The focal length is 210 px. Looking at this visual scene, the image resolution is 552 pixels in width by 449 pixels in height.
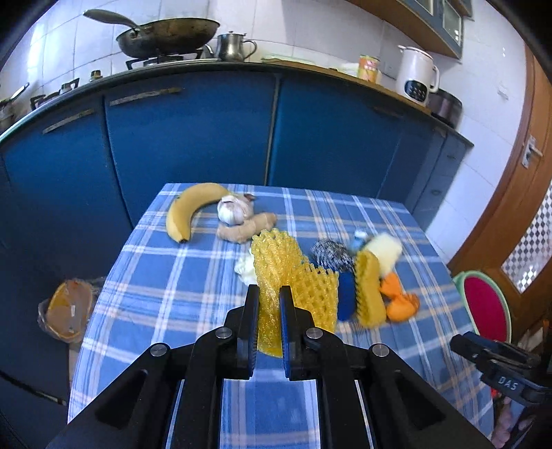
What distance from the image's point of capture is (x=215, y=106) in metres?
0.38

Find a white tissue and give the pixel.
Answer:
[245,268]

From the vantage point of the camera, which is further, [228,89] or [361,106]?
[361,106]

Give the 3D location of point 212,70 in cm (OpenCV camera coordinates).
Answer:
(-11.8, -32.8, 31.7)

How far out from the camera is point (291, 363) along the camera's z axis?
2.44 inches

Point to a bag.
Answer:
(69, 311)

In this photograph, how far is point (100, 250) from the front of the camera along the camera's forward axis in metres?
0.48

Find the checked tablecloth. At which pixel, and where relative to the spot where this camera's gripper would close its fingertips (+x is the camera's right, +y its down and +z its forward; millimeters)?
[173, 276], offset (-121, 15, 110)

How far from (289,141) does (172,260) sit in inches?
15.47

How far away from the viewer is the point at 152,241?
0.28 m

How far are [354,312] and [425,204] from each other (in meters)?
1.11

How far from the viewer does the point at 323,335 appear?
73 mm

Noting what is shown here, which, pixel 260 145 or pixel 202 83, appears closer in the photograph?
pixel 202 83

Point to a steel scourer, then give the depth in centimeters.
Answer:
(331, 256), 24.9 centimeters

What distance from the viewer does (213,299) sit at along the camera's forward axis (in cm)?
22.6

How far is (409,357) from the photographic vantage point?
0.603 feet

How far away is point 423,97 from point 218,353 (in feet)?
3.51

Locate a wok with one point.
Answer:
(166, 35)

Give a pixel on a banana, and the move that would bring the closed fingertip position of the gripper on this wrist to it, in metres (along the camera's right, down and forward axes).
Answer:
[188, 211], offset (-0.125, -0.073, 0.173)

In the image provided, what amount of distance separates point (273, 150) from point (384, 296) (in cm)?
41.2

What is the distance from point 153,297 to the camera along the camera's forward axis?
0.21m

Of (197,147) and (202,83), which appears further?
(197,147)

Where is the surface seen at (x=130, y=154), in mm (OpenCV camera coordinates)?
(-307, -180, 367)
